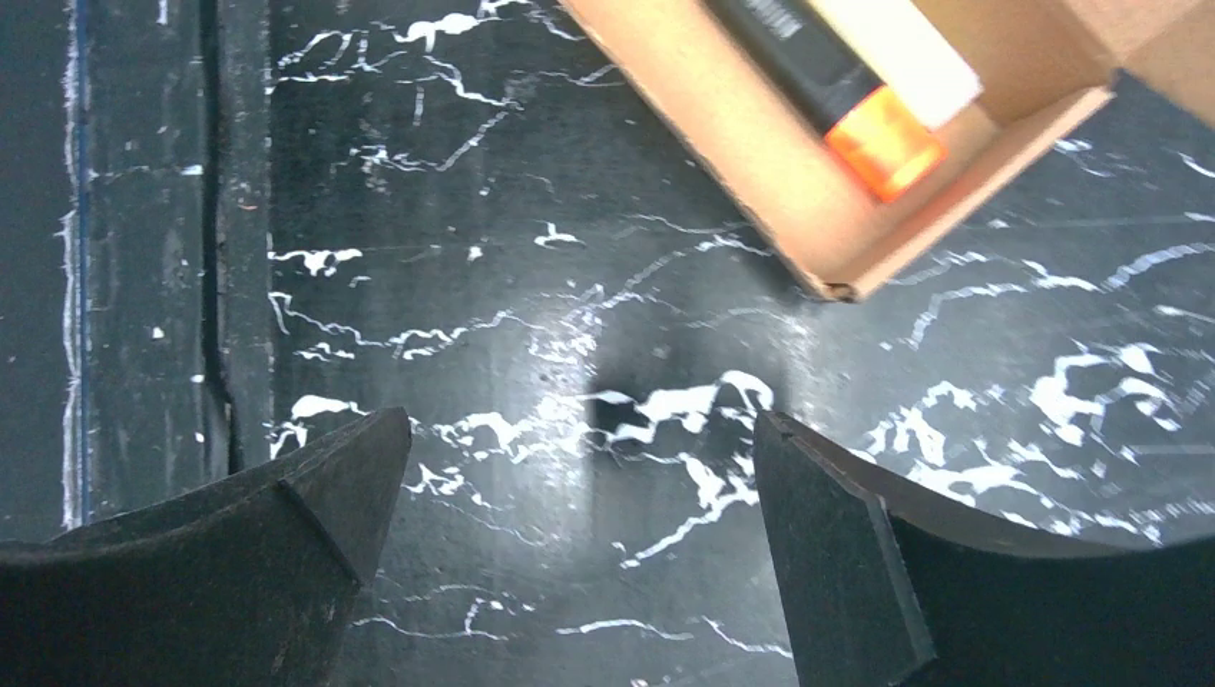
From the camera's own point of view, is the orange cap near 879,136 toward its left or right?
Right
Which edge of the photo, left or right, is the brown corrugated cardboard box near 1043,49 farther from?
Left
